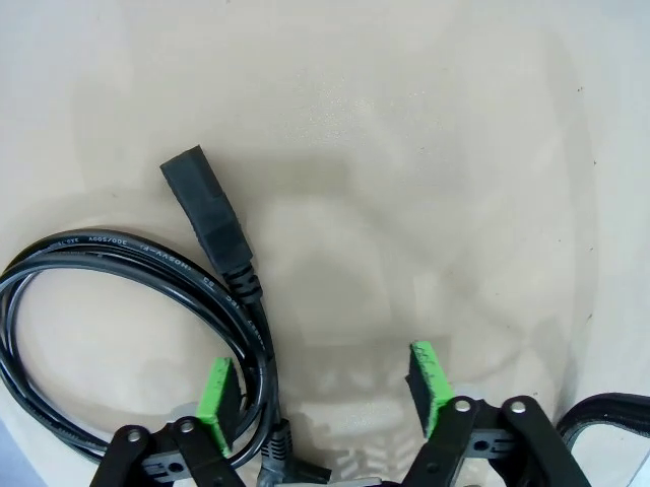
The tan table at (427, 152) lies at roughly 137 mm from the camera.
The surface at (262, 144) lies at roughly 129 mm from the camera.
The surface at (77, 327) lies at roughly 146 mm from the camera.
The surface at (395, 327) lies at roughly 161 mm from the camera.
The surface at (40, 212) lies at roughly 125 mm from the camera.
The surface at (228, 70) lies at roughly 119 mm from the camera.
